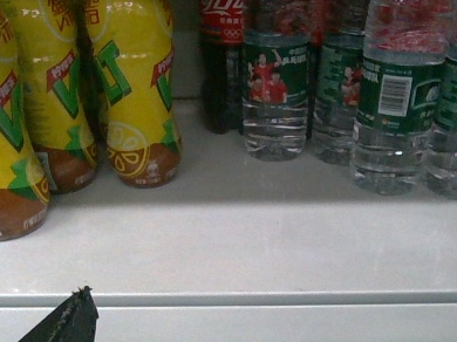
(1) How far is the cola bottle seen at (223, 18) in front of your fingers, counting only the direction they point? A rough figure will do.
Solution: 0.41 m
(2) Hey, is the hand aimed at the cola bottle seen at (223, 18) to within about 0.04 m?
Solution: Yes
